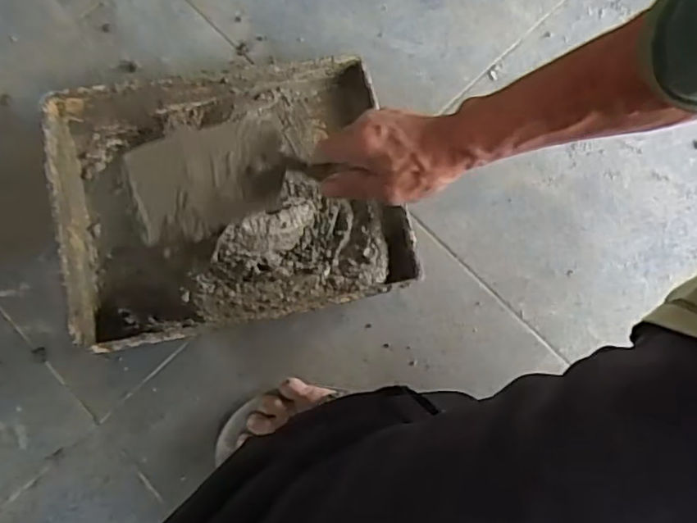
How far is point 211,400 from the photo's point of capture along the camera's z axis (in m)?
0.646

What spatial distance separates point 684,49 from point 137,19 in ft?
2.059

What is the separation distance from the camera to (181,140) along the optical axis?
0.485m

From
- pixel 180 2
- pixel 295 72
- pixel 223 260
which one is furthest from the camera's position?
pixel 180 2

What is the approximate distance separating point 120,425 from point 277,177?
311 mm

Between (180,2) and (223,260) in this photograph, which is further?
(180,2)

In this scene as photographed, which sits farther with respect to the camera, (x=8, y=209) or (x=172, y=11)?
(x=172, y=11)

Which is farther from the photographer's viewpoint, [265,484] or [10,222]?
[10,222]

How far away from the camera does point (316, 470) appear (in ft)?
0.646

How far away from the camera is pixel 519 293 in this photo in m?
0.681

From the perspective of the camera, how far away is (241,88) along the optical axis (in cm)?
69.3

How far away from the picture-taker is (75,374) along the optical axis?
25.49 inches

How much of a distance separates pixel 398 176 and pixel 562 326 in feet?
0.988

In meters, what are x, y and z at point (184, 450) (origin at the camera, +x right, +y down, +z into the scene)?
(-0.168, 0.193, 0.627)

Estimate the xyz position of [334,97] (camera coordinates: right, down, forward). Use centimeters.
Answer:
(-1.6, -19.3, 72.2)

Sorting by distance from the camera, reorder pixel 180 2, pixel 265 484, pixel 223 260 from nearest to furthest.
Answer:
pixel 265 484 < pixel 223 260 < pixel 180 2

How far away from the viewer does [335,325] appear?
2.198 ft

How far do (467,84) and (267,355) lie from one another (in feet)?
1.319

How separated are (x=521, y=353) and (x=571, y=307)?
0.077 m

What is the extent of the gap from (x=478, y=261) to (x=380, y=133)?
0.255 meters

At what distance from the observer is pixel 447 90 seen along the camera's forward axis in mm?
744

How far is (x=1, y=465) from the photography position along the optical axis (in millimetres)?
622

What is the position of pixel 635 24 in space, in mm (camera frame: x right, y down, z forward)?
(191, -158, 410)
